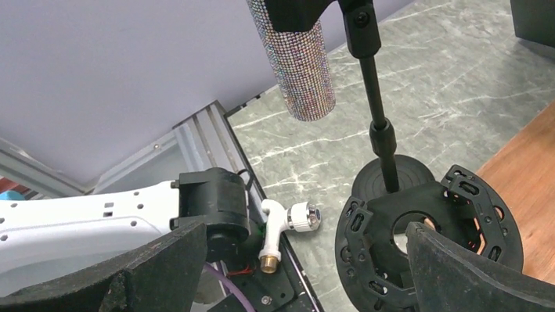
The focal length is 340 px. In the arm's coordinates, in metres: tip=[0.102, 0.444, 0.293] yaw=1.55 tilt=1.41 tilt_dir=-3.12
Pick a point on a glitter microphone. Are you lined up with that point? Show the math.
Glitter microphone: at (293, 48)
Spot straight below the gripper: (341, 272)
Gap right in the picture ≈ -0.010 m
Gap up in the picture ≈ 0.124 m
Picture right, in the arm's axes = (cos(yaw), sin(yaw)) = (cos(1.55), sin(1.55)) = (0.021, 1.000)
Picture up, in the arm's axes = (-sin(yaw), cos(yaw)) = (-1.000, 0.021)
Move = gap right × picture right + gap up × picture up = -0.010 × (0.021, 1.000) + 0.124 × (-1.000, 0.021) = (-0.124, -0.007) m
Goal = tip + move = (0.102, 0.444) + (-0.124, -0.007) = (-0.022, 0.437) m
Distance to move = √((-0.124)² + (-0.007)²) = 0.124 m
Lined up (within 0.02 m)? 0.124 ≥ 0.02, so no
